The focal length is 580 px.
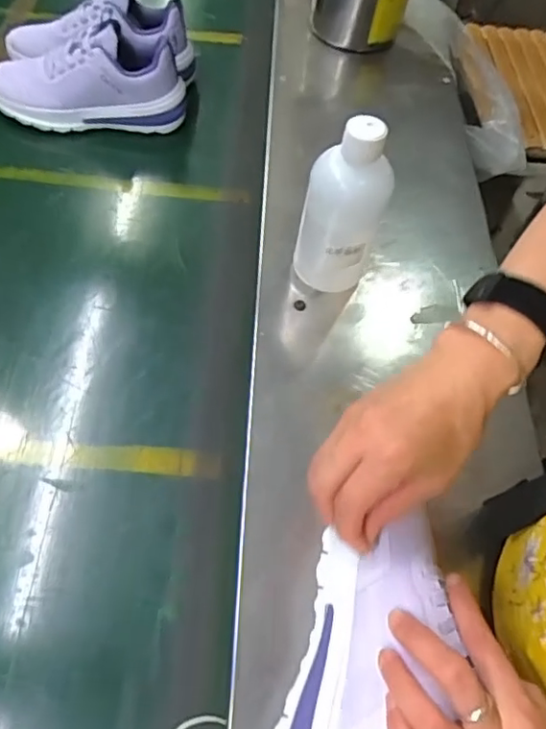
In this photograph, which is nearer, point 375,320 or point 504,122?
point 375,320

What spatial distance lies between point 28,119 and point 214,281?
0.340 m

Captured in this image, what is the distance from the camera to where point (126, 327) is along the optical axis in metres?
0.592

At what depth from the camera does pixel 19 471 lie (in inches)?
19.80

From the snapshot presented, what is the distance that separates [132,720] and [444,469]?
0.287 metres

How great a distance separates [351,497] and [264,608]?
0.158 meters

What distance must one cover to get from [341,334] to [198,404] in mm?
163

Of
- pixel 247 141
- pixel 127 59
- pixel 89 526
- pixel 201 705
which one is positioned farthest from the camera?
pixel 247 141

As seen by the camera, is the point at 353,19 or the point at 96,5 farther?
the point at 353,19

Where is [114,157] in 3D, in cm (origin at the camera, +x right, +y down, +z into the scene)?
(-21.5, -28.1, 77.3)

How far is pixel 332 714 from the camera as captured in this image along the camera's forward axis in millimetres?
336

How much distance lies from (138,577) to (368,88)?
0.724 meters

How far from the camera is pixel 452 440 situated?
344 mm

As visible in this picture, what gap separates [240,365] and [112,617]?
257mm

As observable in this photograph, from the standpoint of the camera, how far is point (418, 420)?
0.333 meters

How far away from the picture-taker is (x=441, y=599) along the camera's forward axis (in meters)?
0.358

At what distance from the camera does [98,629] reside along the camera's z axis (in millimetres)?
441

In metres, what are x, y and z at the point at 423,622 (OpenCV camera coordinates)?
(0.088, 0.152, 0.348)

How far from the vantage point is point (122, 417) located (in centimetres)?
53.6

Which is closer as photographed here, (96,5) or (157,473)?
(157,473)

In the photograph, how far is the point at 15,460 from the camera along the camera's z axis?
50.7cm

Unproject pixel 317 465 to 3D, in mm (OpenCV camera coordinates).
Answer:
(27, 61, 355)

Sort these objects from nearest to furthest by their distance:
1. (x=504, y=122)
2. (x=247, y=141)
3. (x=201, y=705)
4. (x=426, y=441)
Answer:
(x=426, y=441), (x=201, y=705), (x=247, y=141), (x=504, y=122)
